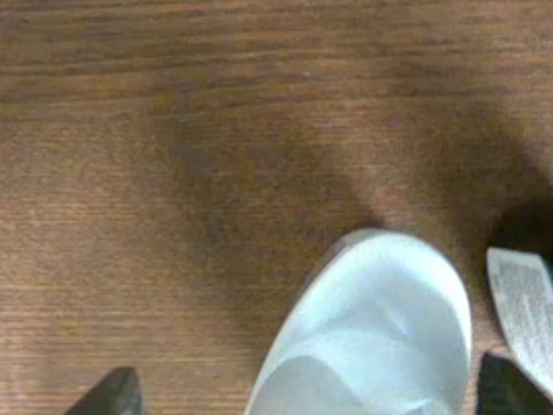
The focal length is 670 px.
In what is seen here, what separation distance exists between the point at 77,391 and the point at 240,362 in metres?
0.05

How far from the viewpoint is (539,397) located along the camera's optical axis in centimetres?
8.3

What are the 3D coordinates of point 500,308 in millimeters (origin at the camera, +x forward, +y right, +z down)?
(186, 62, 27)

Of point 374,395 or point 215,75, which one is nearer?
point 374,395

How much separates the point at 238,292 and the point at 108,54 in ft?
0.27

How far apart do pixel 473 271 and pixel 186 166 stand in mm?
91

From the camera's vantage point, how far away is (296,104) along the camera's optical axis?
202 millimetres

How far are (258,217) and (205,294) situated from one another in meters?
0.03

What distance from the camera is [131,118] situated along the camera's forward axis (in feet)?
0.67

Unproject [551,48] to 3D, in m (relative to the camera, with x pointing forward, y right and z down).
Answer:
(0.198, 0.083, -0.048)

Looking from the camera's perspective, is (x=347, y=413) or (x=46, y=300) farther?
(x=46, y=300)

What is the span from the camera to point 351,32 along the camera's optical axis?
0.20 m

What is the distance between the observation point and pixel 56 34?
208mm

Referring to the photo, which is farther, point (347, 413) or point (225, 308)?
point (225, 308)

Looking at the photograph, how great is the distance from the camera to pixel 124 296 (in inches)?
8.06

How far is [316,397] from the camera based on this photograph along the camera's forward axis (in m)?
0.08

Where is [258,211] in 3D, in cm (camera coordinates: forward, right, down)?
(20.2, -0.5, 0.1)

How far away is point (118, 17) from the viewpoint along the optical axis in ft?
0.68

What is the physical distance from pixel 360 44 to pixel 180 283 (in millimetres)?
91

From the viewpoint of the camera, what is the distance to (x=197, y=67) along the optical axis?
20.4 centimetres

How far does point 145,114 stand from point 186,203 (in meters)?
0.03
